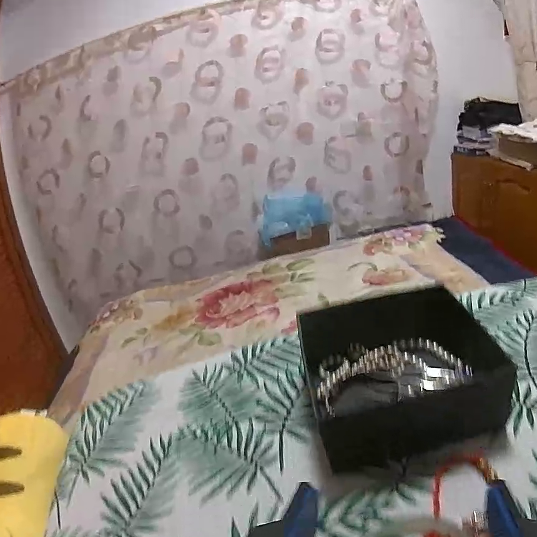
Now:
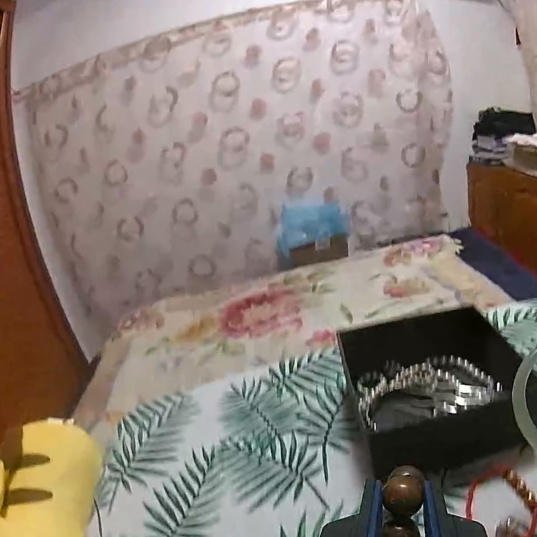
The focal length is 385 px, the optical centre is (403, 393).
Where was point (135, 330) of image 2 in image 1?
[113, 321]
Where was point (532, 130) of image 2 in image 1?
[518, 120]
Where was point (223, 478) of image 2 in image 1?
[178, 468]
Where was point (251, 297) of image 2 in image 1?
[229, 287]
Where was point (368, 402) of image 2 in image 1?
[329, 387]
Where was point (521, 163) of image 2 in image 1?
[506, 153]
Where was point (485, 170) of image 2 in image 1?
[469, 160]
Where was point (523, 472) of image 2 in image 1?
[494, 461]
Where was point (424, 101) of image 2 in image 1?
[409, 91]
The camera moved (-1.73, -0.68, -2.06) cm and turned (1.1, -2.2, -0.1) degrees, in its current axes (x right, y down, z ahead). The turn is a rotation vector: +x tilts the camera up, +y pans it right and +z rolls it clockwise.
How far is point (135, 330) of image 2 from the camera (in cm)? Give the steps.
Same point in image 1: (113, 321)
Lens distortion: too large to triangulate
Depth ≈ 105.1 cm
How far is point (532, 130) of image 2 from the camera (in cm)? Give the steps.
Same point in image 1: (518, 120)
Lens distortion: too large to triangulate
Depth ≈ 169.6 cm
